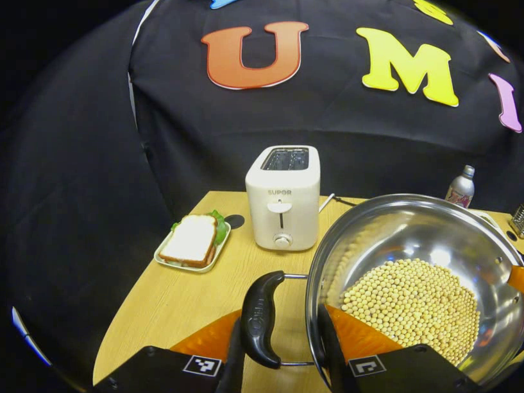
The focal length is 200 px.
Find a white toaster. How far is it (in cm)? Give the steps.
Pixel: (283, 178)
Endpoints: (248, 197), (319, 197)
Span in the image = 319 − 248 = 71 px
Real span ≈ 10.6 cm
Distance = focal length × real span ÷ span in the image = 200 × 10.6 ÷ 71 = 29.9 cm
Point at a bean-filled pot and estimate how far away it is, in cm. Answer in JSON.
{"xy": [403, 226], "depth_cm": 21.5}
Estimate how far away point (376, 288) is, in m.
0.192
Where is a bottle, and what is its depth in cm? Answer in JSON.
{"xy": [462, 187], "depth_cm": 31.1}
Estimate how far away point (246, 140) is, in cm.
53.3
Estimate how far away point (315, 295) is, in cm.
12.9
